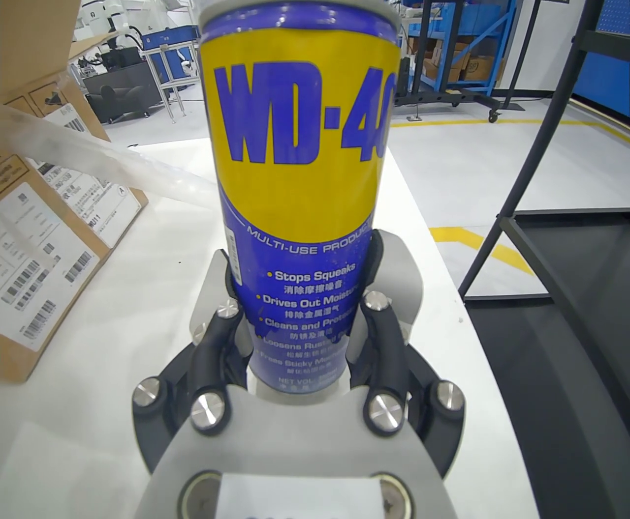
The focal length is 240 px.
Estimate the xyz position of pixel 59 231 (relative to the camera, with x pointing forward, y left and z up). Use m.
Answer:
(0.198, 0.216, 0.017)

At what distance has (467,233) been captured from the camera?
3.427 ft

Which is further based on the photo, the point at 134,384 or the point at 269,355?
the point at 134,384

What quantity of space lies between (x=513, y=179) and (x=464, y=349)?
66.39 inches

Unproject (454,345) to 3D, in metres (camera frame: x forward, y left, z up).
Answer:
(0.152, -0.101, -0.063)

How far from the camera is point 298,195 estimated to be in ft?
0.221

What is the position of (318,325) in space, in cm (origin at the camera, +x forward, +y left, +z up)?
(9.4, -0.6, -3.0)

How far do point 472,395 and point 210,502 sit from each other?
0.152 meters

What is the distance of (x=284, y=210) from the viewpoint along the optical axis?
7.0 centimetres

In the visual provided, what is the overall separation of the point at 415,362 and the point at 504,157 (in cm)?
204.1

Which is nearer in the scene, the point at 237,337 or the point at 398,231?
the point at 237,337

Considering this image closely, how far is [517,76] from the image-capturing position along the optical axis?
6.797 ft

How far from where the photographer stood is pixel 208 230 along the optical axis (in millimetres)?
262

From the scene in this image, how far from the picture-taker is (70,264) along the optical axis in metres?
0.207

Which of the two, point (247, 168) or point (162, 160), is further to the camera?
point (162, 160)

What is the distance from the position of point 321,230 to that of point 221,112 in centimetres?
4.3

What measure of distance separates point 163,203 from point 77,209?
0.332ft

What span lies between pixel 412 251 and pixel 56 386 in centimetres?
30.1

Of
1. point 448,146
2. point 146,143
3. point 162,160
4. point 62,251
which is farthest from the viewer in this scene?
point 146,143

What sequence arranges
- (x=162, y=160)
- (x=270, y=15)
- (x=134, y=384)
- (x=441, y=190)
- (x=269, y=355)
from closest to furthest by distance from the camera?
(x=270, y=15), (x=269, y=355), (x=134, y=384), (x=162, y=160), (x=441, y=190)

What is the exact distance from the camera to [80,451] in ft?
0.433

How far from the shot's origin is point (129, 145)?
8.488 feet

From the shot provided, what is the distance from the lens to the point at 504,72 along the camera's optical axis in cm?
228.4
